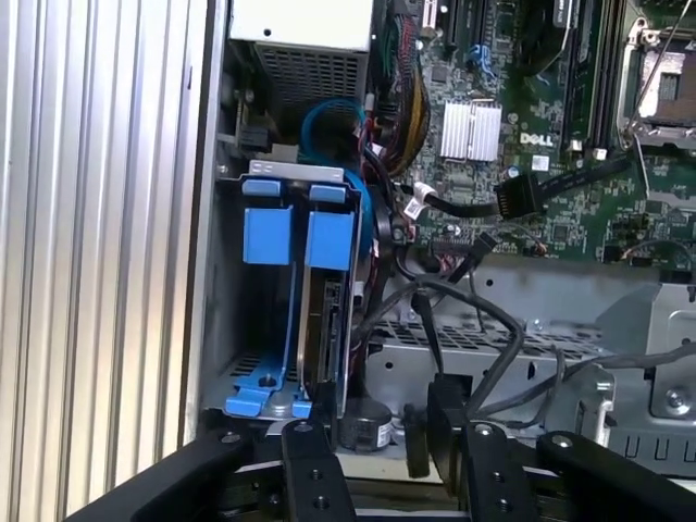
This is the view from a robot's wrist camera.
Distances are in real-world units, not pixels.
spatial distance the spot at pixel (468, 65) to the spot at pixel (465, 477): 31.7 cm.
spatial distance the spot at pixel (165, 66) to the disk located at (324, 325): 27.4 cm.
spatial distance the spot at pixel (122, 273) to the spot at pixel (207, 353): 18.3 cm.
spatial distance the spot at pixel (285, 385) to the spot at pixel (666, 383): 23.5 cm.
